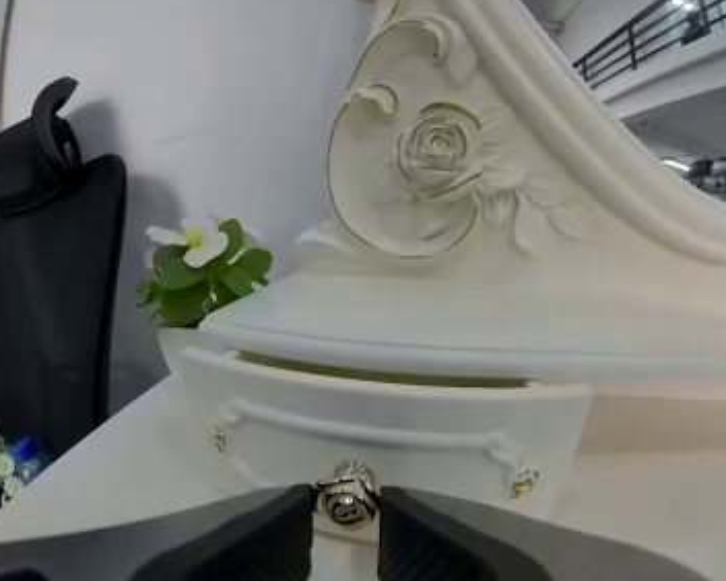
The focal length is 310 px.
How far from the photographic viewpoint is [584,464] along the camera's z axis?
16.0 cm

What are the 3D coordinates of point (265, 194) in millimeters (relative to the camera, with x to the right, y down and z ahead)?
(-110, -111, 344)

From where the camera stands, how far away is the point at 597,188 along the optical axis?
20.0 centimetres

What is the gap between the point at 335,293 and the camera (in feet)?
0.662

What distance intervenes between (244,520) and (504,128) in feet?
0.867

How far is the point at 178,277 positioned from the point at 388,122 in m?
0.181

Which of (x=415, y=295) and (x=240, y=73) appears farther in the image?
(x=240, y=73)

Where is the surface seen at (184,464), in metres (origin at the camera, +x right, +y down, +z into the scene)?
(-0.116, 0.109, 0.162)

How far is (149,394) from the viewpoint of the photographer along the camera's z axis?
0.750 feet

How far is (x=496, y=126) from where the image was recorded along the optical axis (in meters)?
0.207

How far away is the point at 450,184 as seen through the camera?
0.208 meters

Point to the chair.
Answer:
(54, 318)

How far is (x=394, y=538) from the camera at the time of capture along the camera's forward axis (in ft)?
0.264

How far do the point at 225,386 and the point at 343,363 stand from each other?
5.6 centimetres

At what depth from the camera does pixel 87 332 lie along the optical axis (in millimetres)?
289

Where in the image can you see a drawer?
(392, 423)

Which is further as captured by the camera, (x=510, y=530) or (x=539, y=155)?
(x=539, y=155)

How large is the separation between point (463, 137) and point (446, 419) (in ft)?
0.586

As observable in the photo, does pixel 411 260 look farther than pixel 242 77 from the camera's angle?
No
